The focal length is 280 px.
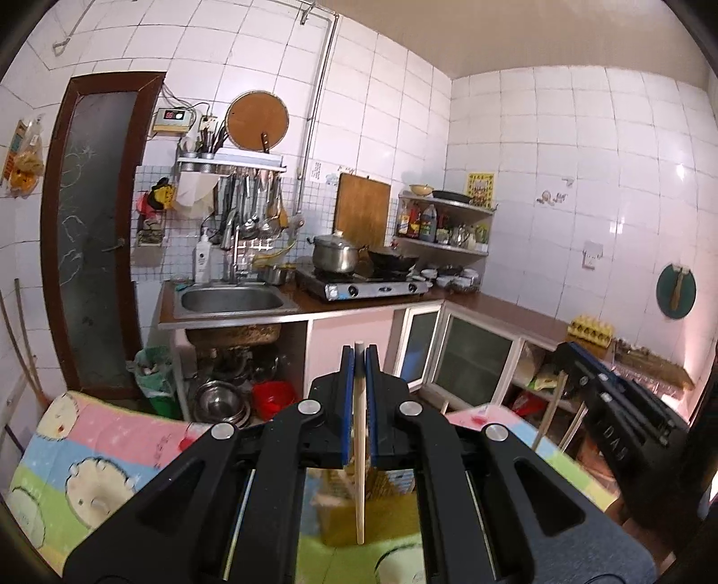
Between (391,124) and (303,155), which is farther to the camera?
(391,124)

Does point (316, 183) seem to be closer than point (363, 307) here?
No

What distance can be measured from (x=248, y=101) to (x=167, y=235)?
33.08 inches

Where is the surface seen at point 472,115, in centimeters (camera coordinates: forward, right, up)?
(196.2, 100.6, 150.7)

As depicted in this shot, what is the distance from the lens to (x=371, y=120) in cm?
170.3

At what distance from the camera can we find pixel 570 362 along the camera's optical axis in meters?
0.14

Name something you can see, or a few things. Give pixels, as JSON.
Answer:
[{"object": "cartoon-print quilt", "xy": [81, 454]}]

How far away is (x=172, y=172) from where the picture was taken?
108.5 cm

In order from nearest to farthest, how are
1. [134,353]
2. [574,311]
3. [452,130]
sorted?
[134,353] < [574,311] < [452,130]

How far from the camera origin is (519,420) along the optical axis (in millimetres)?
507

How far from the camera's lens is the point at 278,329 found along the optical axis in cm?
117.2

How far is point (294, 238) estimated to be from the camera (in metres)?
1.56

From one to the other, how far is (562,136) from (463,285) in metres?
1.39

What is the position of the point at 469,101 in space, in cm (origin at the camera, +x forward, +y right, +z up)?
(195.9, 100.4, 167.2)

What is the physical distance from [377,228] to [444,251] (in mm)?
723

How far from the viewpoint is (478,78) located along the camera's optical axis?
1.83m

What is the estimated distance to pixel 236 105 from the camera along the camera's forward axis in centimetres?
115.4

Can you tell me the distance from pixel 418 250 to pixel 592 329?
1446mm
